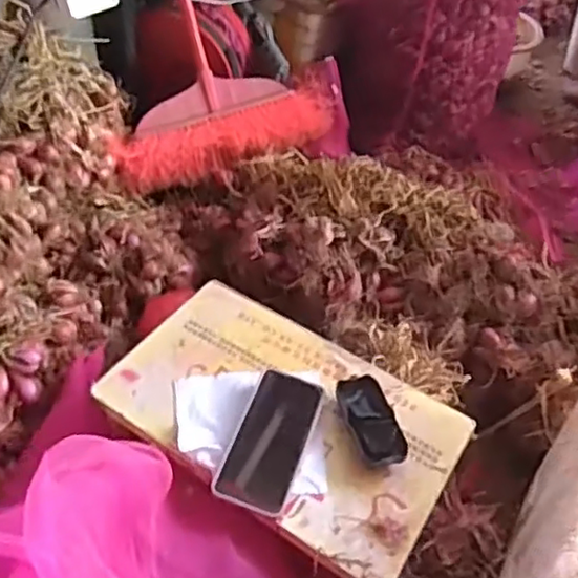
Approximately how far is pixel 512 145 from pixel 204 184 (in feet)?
2.90

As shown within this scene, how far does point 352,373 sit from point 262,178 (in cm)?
42.0

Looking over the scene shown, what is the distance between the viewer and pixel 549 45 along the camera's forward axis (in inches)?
85.35

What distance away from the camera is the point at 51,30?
1038mm

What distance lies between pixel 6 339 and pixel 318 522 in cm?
44.0

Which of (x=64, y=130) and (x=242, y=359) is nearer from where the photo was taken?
(x=242, y=359)

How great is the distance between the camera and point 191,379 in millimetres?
816

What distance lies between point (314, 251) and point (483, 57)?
2.266ft

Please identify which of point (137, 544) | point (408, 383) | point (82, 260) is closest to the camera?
point (137, 544)

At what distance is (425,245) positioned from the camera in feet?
3.33

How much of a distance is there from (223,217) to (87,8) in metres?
0.38

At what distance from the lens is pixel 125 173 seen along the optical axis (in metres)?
1.10

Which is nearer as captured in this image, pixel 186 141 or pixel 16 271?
pixel 16 271

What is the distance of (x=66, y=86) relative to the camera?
1.02 m

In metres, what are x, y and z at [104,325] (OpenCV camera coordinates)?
(-0.250, 0.049, 0.924)

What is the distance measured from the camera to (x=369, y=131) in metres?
1.63

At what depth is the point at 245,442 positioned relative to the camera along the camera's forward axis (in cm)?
74.8

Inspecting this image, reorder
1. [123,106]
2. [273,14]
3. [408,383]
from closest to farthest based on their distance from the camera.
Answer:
[408,383] → [123,106] → [273,14]

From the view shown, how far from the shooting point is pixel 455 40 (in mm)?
1328

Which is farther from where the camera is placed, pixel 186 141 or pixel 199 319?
pixel 186 141

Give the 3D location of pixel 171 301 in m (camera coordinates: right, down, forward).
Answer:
(-0.174, 0.018, 1.006)

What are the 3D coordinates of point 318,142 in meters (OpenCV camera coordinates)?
(0.054, -0.272, 1.236)

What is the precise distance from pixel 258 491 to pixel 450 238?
49.2 centimetres
